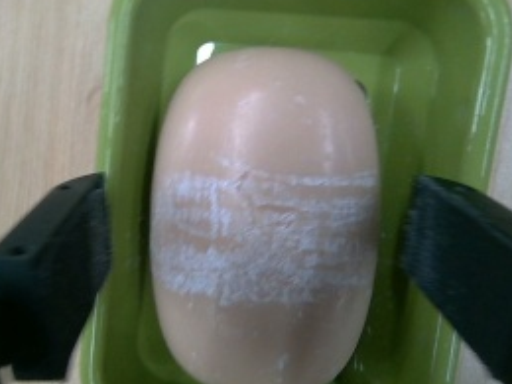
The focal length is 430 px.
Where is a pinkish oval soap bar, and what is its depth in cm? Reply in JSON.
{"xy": [264, 190], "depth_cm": 8.4}
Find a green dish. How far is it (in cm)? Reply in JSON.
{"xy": [404, 16], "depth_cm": 10.4}
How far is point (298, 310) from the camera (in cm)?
8.8
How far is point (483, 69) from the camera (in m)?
0.092
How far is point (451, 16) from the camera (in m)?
0.096
